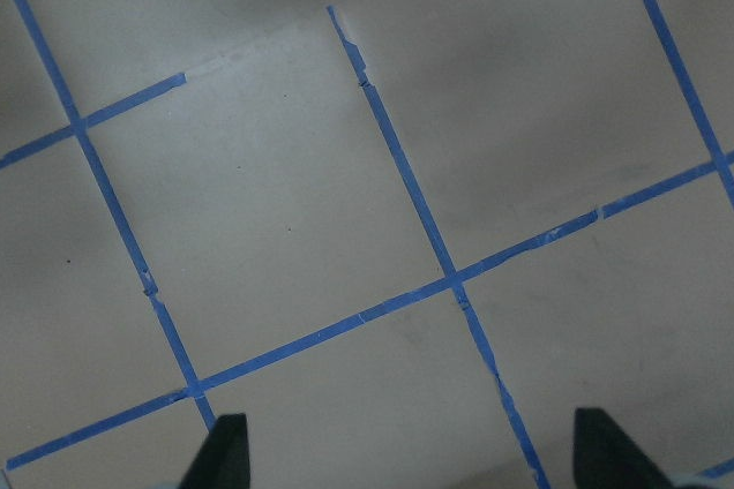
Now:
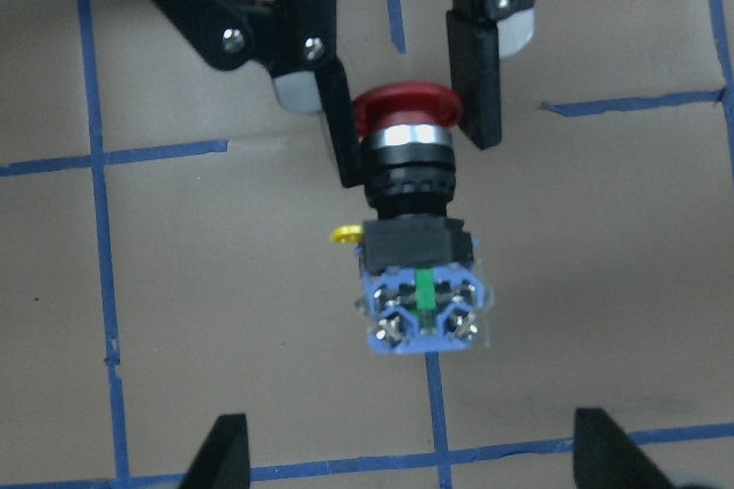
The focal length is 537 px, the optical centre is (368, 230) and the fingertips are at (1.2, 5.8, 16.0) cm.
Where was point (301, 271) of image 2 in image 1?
[285, 164]
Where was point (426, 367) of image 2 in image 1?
[416, 209]
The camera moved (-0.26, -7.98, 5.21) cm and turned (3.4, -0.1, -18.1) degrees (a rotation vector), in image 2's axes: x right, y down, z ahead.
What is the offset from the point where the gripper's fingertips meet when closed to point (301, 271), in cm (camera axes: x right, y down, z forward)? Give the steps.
Match in image 1: (285, 164)
Lens distortion: small
Corrected for the turn = (285, 164) rotated by (-3.4, 0.1, 18.1) degrees = (306, 173)
Disparity in y = 173 − 271 = -98 px
Pixels from centre = 173 − 230 = -57 px
Depth = (focal length × move down − pixels from centre × move ahead) ÷ disparity = (537 × (-7.98) − (-57) × 5.21) ÷ (-98) = (-4285.26 − (-296.97)) ÷ (-98) = -3988.29 ÷ (-98) = 40.7 cm
Right of the camera = (x − centre x) × depth ÷ focal length = (301 − 368) × 40.7 ÷ 537 = -5.1 cm
Down from the camera = (y − centre y) × depth ÷ focal length = (271 − 230) × 40.7 ÷ 537 = 3.1 cm
From the fingertips = (right, down, depth) − fingertips = (-5.1, 3.1, 40.7) − (1.2, 5.8, 16.0) = (-6.3, -2.7, 24.7) cm
If I closed now, would that point be between the fingertips? no
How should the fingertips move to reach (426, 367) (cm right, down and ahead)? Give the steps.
Match in image 1: (416, 209)
Lens distortion: small
Corrected for the turn = (416, 209) rotated by (-3.4, 0.1, 18.1) degrees = (416, 256)
Disparity in y = 256 − 367 = -111 px
Pixels from centre = 256 − 230 = 26 px
Depth = (focal length × move down − pixels from centre × move ahead) ÷ disparity = (537 × (-7.98) − 26 × 5.21) ÷ (-111) = (-4285.26 − 135.46) ÷ (-111) = -4420.72 ÷ (-111) = 39.8 cm
Right of the camera = (x − centre x) × depth ÷ focal length = (426 − 368) × 39.8 ÷ 537 = 4.3 cm
Down from the camera = (y − centre y) × depth ÷ focal length = (367 − 230) × 39.8 ÷ 537 = 10.2 cm
From the fingertips = (right, down, depth) − fingertips = (4.3, 10.2, 39.8) − (1.2, 5.8, 16.0) = (3.1, 4.4, 23.8) cm
If I closed now, would that point be between the fingertips? no
